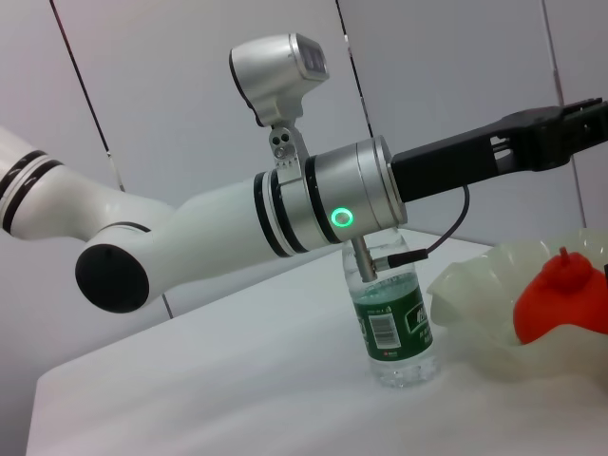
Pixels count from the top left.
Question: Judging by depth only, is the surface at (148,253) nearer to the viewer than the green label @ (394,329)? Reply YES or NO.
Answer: YES

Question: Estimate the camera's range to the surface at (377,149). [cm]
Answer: 37 centimeters

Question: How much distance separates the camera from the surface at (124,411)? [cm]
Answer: 61 centimeters

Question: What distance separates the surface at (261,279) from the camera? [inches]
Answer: 37 inches

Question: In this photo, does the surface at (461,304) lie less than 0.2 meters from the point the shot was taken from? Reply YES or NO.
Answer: NO

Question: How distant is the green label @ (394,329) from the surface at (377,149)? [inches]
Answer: 7 inches

